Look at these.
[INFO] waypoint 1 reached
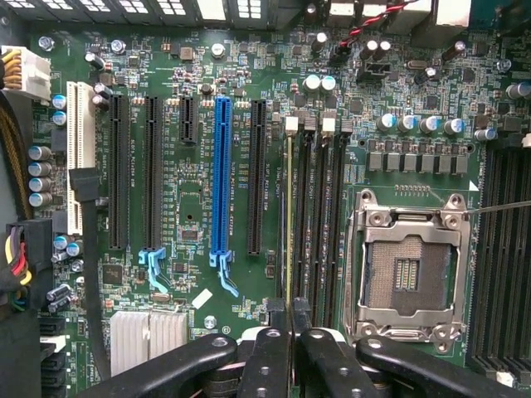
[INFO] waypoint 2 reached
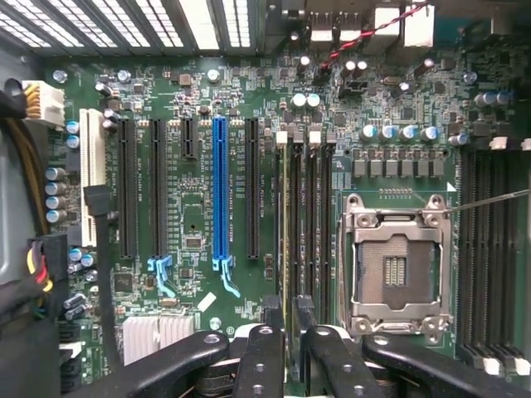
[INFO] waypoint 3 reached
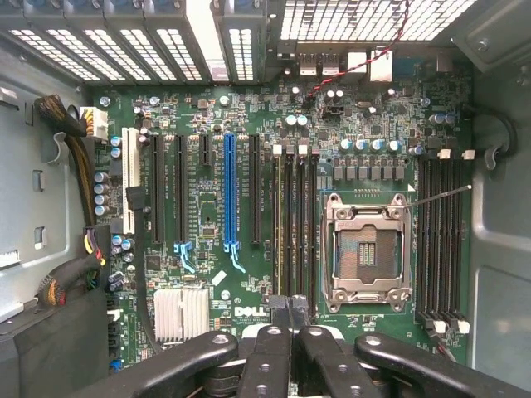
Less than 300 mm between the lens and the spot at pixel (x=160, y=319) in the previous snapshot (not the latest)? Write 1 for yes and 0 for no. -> 1
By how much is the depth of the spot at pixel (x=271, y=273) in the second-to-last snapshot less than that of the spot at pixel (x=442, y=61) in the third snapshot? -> 34 mm
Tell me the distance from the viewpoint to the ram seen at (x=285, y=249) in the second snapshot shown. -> 204 mm
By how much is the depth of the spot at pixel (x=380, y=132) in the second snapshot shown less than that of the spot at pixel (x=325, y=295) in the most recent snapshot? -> 68 mm
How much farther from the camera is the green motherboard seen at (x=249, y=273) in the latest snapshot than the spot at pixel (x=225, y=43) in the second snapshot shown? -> 86 mm
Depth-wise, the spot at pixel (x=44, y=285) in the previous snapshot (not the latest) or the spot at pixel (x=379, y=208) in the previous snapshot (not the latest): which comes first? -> the spot at pixel (x=44, y=285) in the previous snapshot (not the latest)
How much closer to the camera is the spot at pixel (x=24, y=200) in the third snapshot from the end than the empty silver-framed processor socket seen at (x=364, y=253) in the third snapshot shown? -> 90 mm
